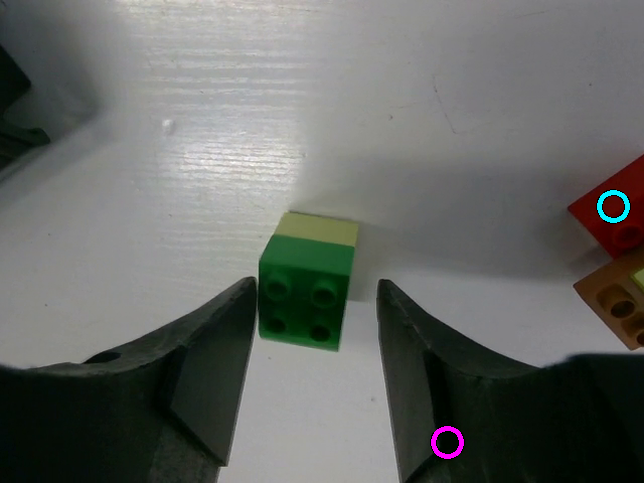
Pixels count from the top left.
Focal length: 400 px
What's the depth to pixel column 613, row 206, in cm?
Depth: 13.3 cm.
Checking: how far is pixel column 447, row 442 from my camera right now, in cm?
6.3 cm.
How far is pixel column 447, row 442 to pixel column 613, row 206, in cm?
I'd say 11.3 cm.
